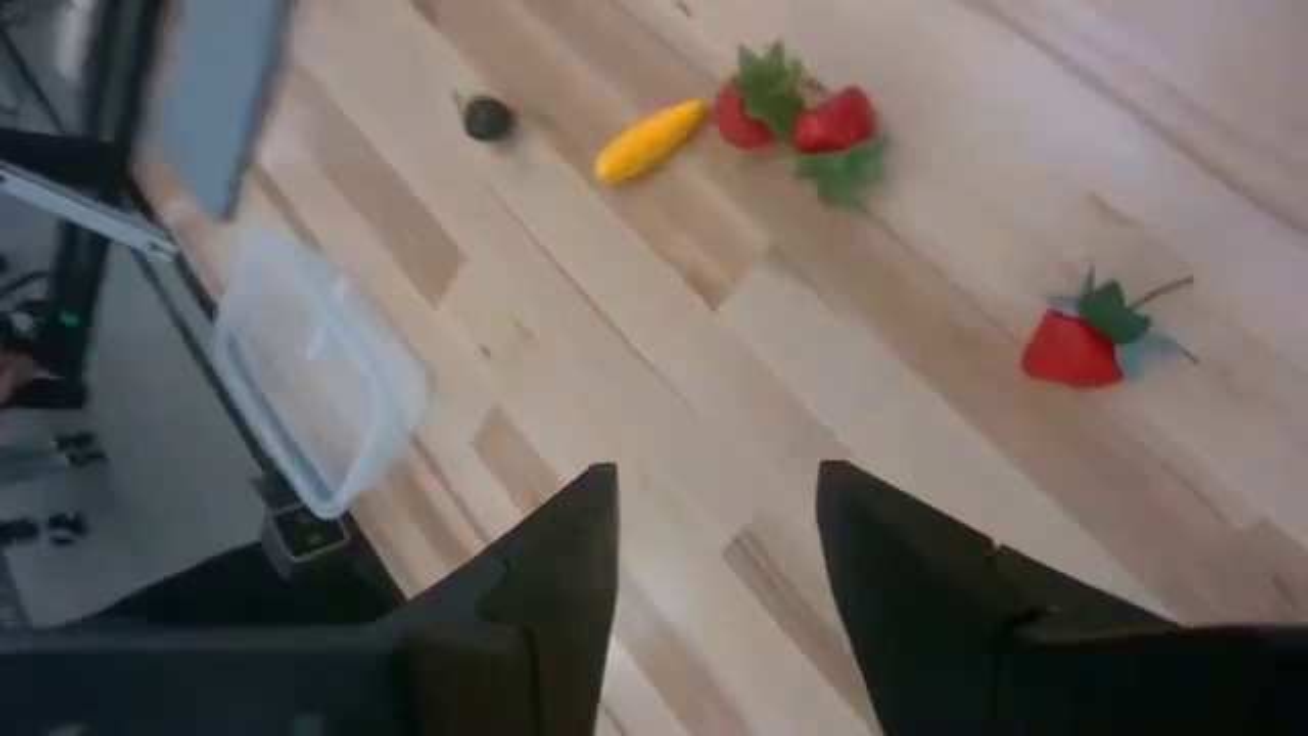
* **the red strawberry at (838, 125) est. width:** 2 centimetres
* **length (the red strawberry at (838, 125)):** 3 centimetres
